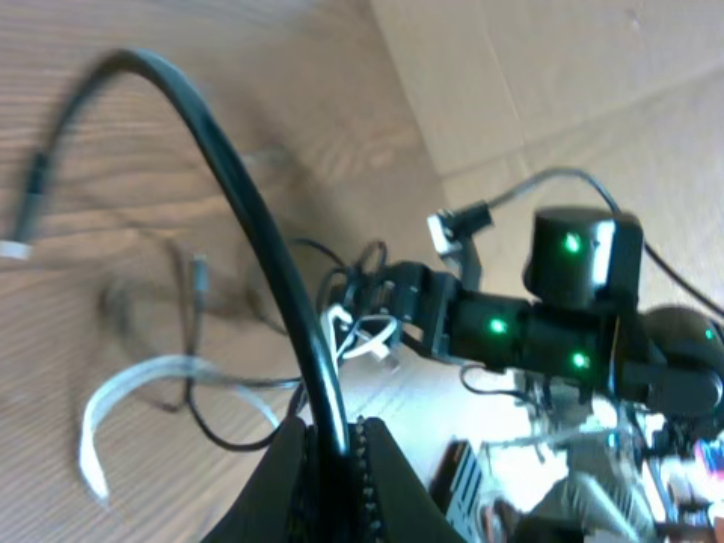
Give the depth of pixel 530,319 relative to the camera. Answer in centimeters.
About 36 centimeters from the camera.
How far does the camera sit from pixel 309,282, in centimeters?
It's 49 centimeters away.
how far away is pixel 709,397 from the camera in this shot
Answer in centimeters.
Roughly 31 centimeters from the viewpoint.
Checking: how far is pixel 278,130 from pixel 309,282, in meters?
roughly 0.17 meters
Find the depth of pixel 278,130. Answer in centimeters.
Pixel 278,130 sits about 52 centimeters away.
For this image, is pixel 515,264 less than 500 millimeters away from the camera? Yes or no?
no
